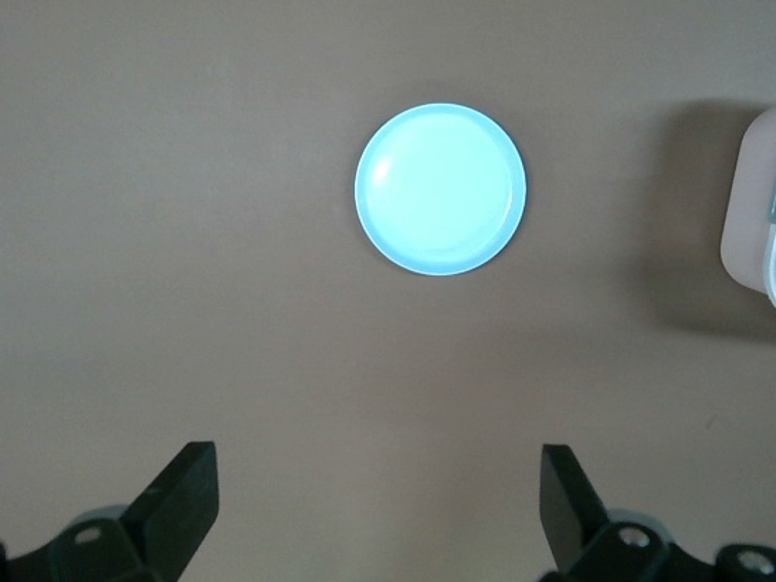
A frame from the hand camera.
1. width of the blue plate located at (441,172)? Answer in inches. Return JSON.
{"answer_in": 7.3}
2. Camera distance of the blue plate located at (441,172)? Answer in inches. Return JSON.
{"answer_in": 23.9}
